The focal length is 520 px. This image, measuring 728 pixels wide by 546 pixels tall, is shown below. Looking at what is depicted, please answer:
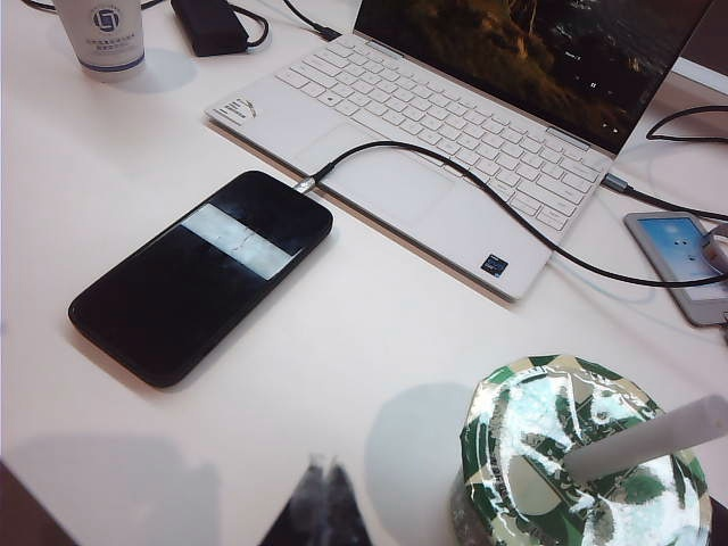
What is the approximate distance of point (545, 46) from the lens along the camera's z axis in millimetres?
467

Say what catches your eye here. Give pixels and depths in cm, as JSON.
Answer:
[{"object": "black phone", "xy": [206, 274], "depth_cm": 32.1}, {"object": "charger plug", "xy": [305, 183], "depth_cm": 38.4}]

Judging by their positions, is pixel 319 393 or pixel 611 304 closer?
pixel 319 393

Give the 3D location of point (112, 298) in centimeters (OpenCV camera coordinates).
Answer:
(-15.0, 1.6, 30.2)

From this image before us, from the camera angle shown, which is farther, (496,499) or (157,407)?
(157,407)

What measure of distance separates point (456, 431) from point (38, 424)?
0.22m

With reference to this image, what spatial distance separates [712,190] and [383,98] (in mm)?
308

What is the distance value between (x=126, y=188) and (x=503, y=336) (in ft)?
0.93

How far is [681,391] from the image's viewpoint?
12.87 inches

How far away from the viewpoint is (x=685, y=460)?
0.19 m

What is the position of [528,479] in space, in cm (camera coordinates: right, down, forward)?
(5.6, 7.3, 18.3)

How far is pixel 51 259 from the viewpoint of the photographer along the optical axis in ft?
1.07

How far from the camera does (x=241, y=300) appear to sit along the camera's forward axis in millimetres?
312

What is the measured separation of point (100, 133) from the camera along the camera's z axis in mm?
406

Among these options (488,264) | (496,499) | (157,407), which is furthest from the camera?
(488,264)

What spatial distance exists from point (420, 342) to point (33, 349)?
0.22 meters

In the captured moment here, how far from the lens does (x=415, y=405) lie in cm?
29.8

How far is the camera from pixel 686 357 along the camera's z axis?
0.34 meters
